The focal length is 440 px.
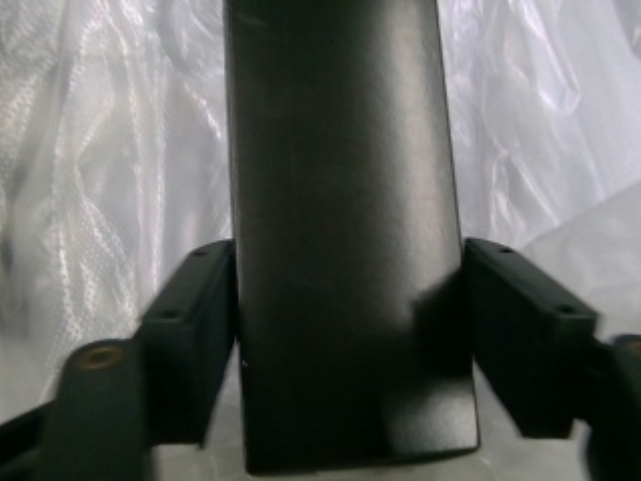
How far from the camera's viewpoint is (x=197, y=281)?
3.15 inches

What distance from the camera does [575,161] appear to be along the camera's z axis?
0.15 metres

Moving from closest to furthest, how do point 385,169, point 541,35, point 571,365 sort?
point 571,365, point 385,169, point 541,35

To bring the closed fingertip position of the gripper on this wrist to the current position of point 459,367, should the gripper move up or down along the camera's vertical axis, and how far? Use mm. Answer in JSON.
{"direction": "down", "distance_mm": 19}

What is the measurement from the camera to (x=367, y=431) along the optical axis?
3.22 inches

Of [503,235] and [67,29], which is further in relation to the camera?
[503,235]

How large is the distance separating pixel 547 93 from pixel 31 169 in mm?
166

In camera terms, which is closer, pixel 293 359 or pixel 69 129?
pixel 293 359

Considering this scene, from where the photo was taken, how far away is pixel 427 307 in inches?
3.46

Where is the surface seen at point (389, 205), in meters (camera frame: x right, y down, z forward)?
(0.014, -0.007, 0.089)

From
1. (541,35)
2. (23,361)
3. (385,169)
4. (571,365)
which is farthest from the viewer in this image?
(541,35)

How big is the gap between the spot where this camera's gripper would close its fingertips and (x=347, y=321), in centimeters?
2.8

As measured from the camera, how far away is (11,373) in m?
0.12

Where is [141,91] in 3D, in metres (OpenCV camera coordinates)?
(-0.055, -0.045, 0.131)

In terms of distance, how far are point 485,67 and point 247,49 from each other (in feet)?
0.32

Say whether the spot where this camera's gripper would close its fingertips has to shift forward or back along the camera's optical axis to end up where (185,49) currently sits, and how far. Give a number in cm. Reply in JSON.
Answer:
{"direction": "forward", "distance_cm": 2.6}

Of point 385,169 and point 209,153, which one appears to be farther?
point 209,153

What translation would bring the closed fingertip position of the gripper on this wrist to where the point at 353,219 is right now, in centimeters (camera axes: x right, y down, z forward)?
(0.0, -1.1, -2.4)

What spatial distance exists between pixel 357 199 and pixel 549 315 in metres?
0.04

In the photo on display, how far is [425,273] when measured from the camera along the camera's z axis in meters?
0.09

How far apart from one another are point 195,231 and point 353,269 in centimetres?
6.8

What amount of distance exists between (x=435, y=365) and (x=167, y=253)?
0.286 feet

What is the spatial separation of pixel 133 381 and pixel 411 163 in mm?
65

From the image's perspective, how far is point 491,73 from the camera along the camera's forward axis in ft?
0.50

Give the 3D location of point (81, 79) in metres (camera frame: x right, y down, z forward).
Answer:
(-0.070, -0.047, 0.125)

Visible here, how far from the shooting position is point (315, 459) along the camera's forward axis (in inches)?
3.15

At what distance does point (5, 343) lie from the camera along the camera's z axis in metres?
0.12
